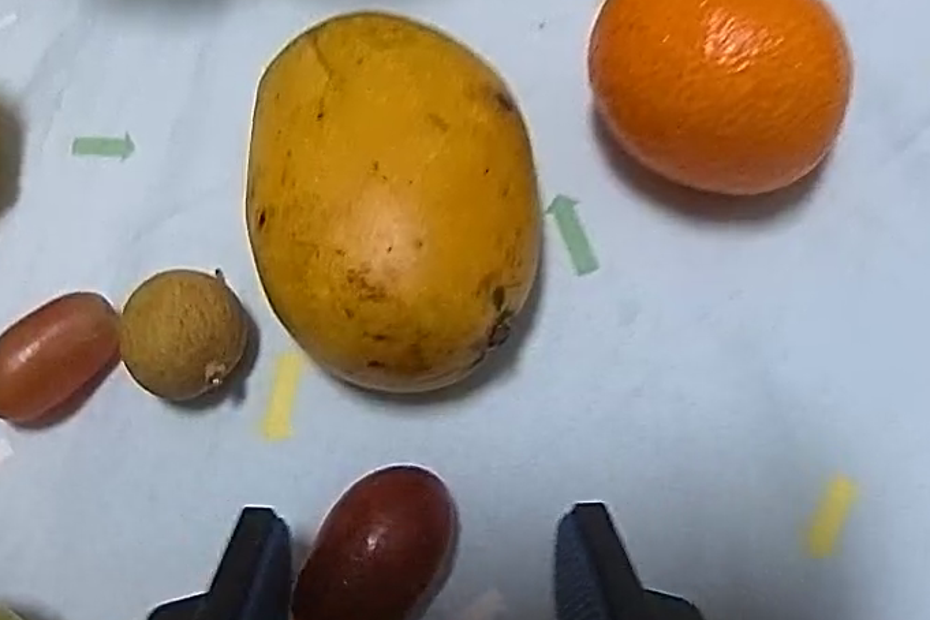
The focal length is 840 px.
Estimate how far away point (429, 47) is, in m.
0.139
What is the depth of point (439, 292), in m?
0.120
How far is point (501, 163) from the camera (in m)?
0.129
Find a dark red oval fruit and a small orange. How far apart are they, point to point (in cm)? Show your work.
Dark red oval fruit: at (381, 553), depth ≈ 12.0 cm
Small orange: at (716, 60), depth ≈ 12.3 cm
Difference in the image plane ≈ 9.1 cm
Depth difference = 12.3 - 12.0 = 0.3 cm
Distance = √(difference in the image plane² + depth difference²) = √(9.1² + 0.3²) = 9.1 cm
